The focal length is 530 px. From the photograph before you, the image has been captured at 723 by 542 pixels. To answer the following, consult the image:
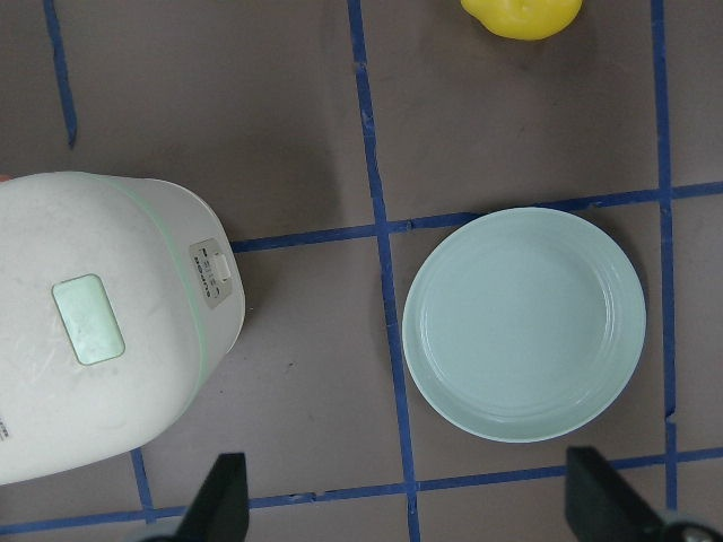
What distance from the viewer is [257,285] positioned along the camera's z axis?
45.9 centimetres

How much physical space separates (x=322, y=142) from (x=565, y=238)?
21.7 cm

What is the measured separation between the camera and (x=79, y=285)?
0.884 feet

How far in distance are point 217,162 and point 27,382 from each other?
231 mm

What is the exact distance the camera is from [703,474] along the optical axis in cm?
48.3

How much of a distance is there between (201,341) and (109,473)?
0.277 metres

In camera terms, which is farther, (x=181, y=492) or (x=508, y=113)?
(x=181, y=492)

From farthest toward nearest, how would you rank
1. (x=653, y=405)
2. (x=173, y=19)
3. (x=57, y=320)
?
(x=653, y=405), (x=173, y=19), (x=57, y=320)

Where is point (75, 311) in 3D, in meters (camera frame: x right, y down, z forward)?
(-0.149, 0.021, 0.271)

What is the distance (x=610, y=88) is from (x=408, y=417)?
1.078ft

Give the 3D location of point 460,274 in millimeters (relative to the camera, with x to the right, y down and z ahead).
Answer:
(82, 3, 444)

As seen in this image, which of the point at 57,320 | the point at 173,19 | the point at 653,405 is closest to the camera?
the point at 57,320

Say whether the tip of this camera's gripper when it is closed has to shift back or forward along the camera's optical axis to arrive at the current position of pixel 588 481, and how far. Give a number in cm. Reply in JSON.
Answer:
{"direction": "back", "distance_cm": 2.8}

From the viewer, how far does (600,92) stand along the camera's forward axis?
0.429 meters

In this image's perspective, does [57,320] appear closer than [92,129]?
Yes

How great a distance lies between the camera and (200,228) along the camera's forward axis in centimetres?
36.4

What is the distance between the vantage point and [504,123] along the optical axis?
1.423ft

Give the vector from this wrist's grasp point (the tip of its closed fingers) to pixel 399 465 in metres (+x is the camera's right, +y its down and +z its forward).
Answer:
(0.021, 0.122, 0.326)

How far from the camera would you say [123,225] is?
275 millimetres

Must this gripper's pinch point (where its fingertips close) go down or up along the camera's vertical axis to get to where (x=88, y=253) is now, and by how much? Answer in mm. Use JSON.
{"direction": "up", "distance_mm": 67}

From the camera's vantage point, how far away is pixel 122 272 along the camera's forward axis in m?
0.273

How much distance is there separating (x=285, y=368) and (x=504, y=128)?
28.0cm

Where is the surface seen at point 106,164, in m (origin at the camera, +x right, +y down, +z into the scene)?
(-0.218, -0.090, 0.444)

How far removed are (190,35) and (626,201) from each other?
38.7 centimetres

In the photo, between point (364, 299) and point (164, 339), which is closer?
point (164, 339)

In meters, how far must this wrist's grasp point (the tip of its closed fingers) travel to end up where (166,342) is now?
0.171

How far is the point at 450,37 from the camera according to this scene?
423mm
